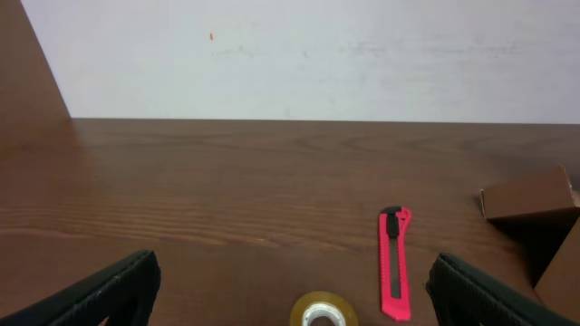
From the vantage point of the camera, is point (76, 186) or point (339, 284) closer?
point (339, 284)

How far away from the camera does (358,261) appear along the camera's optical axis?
304mm

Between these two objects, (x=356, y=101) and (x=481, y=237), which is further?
(x=356, y=101)

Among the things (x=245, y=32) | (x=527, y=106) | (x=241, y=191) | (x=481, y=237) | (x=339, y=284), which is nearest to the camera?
(x=339, y=284)

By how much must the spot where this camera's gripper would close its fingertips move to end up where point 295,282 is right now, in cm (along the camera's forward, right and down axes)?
(18.9, 0.5, 8.1)

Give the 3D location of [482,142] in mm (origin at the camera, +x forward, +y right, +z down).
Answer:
(516, 337, -37)

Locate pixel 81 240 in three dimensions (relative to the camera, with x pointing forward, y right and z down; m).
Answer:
(0.339, -0.245, 0.089)

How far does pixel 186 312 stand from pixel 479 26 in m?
0.59

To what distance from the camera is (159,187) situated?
0.42 metres

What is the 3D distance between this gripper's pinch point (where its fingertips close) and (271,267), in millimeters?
218

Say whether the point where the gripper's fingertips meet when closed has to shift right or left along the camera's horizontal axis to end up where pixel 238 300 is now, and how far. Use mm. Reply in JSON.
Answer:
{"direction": "left", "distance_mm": 48}

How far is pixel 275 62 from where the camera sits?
21.19 inches

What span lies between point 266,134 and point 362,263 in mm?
328

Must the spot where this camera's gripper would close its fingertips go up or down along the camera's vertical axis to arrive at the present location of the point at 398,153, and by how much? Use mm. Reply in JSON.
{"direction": "up", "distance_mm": 51}

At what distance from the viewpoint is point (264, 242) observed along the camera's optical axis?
1.086ft

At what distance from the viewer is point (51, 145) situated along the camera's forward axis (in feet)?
1.80

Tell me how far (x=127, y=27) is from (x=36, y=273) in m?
0.42

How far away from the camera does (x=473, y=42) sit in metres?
0.50

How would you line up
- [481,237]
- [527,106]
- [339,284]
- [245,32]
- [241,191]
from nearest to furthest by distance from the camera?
[339,284] → [481,237] → [241,191] → [245,32] → [527,106]

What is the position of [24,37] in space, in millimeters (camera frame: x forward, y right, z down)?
(537, -492, -232)

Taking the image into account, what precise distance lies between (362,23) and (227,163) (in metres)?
0.33

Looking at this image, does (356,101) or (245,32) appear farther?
(356,101)

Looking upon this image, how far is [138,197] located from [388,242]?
13.09 inches

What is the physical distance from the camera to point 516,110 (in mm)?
559

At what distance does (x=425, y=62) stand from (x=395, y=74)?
54 millimetres

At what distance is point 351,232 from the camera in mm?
340

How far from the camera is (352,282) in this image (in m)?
0.28
